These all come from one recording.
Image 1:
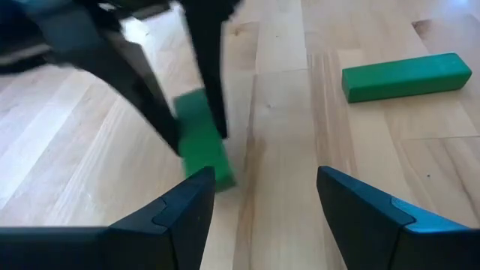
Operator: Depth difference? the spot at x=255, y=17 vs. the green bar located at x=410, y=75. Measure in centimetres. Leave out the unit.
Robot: 12.7
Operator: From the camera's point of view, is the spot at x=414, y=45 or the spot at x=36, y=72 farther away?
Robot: spot at x=36, y=72
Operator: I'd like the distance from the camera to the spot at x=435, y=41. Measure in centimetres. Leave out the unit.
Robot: 20.0
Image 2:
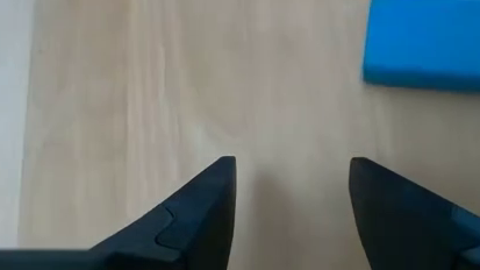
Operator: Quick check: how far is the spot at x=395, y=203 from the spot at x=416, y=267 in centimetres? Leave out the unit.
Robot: 1.3
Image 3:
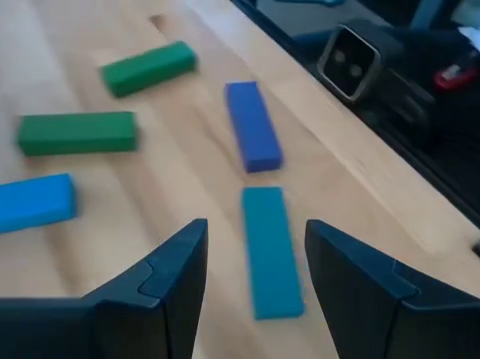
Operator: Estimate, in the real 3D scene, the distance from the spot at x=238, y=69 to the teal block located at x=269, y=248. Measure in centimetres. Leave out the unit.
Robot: 17.2
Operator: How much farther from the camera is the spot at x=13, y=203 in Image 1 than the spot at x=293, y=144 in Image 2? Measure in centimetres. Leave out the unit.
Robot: 6.4
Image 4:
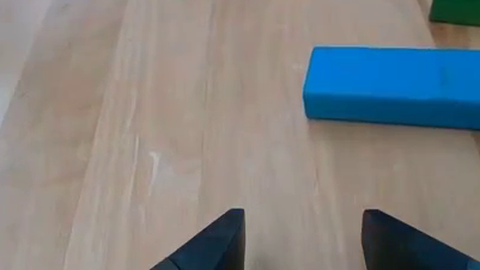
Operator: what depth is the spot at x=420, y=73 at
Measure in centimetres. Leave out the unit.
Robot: 12.7
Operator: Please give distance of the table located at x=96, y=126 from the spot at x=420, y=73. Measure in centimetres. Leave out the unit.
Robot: 12.7
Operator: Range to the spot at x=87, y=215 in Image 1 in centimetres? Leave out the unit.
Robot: 16.5
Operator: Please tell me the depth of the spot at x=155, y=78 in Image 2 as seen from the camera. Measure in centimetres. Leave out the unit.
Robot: 14.3
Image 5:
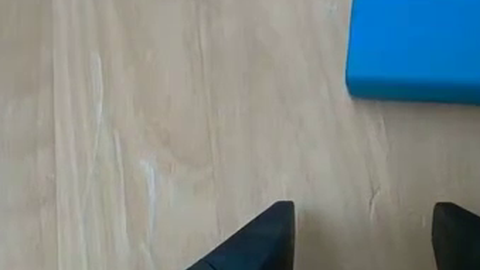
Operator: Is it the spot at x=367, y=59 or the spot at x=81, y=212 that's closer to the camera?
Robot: spot at x=367, y=59
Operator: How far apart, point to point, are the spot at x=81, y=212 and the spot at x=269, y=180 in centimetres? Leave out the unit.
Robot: 5.4
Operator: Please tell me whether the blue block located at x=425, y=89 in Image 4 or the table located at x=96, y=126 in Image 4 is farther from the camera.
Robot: table
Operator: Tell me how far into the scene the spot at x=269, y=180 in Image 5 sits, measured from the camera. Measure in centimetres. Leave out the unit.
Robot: 12.0
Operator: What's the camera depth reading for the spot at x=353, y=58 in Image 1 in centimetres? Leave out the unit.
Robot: 20.8
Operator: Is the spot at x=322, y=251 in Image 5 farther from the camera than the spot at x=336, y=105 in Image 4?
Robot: no
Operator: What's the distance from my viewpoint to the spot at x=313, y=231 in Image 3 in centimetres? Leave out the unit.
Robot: 9.8
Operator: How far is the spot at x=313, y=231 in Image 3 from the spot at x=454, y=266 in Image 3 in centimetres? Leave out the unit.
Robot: 14.9
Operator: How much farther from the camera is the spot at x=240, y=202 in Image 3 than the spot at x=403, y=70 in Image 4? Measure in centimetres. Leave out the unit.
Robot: 7.4
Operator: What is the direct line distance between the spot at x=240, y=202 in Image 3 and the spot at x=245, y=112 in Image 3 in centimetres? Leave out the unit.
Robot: 6.9
